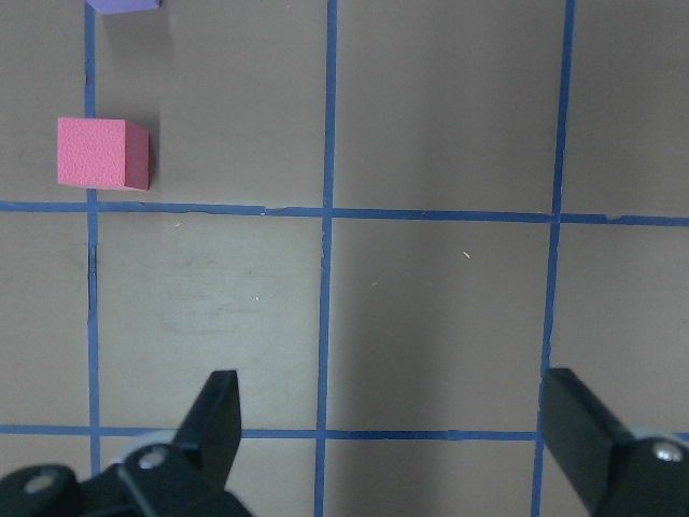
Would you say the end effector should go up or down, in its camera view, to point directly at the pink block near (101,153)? up
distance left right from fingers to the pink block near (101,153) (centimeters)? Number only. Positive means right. -24.3
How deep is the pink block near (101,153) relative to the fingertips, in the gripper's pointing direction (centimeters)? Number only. 30.5
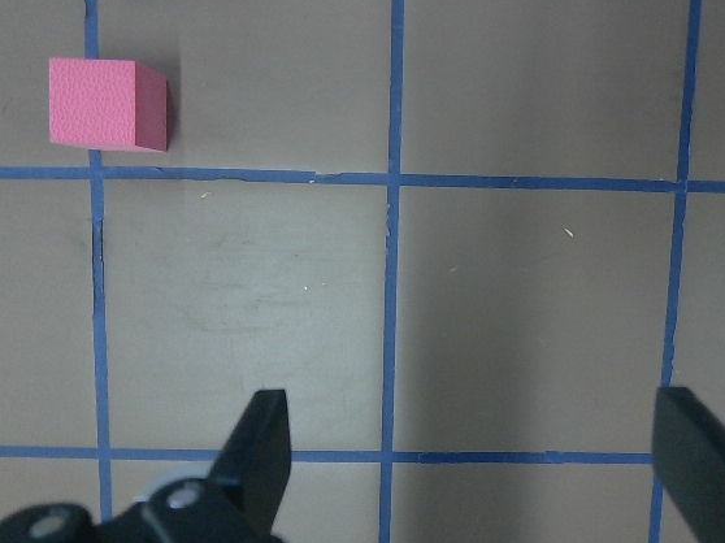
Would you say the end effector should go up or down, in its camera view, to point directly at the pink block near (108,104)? up
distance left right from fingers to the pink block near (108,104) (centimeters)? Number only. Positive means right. -24.1
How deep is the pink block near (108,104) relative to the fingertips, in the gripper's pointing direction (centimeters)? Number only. 28.5
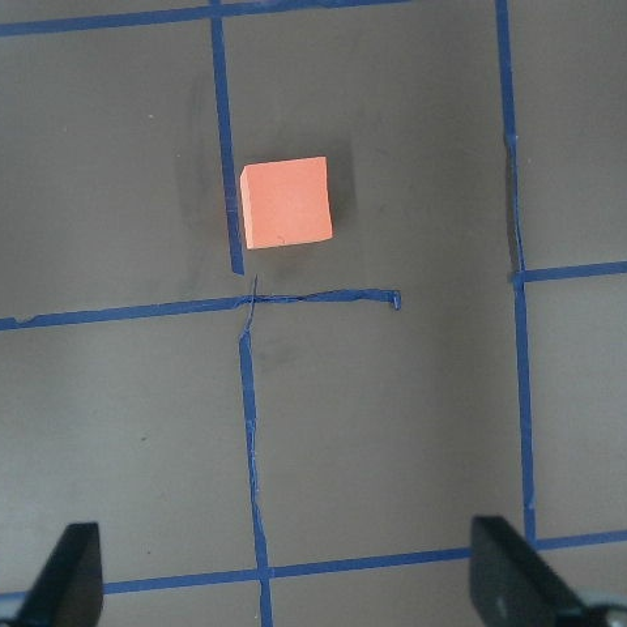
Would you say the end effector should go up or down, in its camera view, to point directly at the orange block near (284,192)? up
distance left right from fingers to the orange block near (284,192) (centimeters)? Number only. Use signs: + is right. 2.1
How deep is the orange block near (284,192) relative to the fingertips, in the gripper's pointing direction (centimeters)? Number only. 30.5
